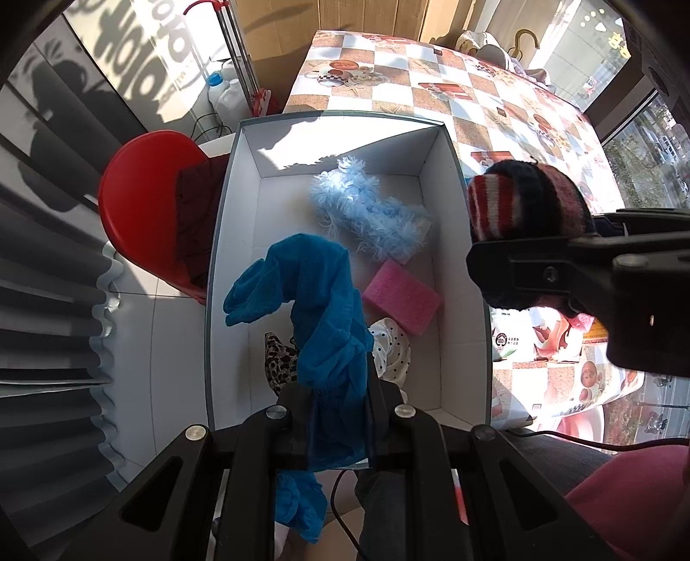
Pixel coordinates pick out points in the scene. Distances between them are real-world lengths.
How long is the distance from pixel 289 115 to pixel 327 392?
237 millimetres

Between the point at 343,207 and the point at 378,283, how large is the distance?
0.080 m

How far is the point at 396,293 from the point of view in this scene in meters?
0.246

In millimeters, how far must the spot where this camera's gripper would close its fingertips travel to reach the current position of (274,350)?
102

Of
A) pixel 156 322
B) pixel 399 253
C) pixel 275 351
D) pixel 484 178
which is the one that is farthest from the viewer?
pixel 156 322

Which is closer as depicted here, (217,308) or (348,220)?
(217,308)

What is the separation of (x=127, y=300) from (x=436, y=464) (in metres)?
1.146

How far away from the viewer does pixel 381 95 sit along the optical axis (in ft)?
1.079

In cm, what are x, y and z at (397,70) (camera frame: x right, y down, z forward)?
(10.6, -40.7, 34.5)

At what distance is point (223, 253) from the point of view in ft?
0.631

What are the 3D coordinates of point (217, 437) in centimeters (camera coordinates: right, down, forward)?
(-3.8, 4.5, 6.9)

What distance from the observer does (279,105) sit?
860mm

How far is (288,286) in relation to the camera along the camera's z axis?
0.253 feet

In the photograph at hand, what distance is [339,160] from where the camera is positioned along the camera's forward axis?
0.260 metres

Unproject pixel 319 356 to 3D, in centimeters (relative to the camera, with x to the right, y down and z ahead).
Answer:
(-0.6, 1.8, 7.6)

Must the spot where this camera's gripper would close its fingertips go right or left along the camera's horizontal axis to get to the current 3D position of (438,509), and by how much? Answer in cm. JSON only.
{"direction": "right", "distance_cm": 2.1}

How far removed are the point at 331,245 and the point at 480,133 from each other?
41.4 centimetres

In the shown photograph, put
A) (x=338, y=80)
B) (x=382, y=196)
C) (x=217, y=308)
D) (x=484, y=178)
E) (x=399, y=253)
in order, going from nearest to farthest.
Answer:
(x=484, y=178)
(x=217, y=308)
(x=399, y=253)
(x=382, y=196)
(x=338, y=80)

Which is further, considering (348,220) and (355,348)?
(348,220)

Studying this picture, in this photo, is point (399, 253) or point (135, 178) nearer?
point (399, 253)

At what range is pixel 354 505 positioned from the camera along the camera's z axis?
0.682 metres

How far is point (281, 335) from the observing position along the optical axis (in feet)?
0.849

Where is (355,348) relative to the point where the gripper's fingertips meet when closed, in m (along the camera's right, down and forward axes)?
(0.006, -0.017, -0.043)

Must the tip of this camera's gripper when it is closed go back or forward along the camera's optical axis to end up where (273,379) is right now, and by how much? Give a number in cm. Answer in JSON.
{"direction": "forward", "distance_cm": 8.1}

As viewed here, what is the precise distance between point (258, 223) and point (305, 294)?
0.770 feet

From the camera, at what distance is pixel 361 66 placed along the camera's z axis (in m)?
0.344

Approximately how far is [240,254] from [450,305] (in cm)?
20.1
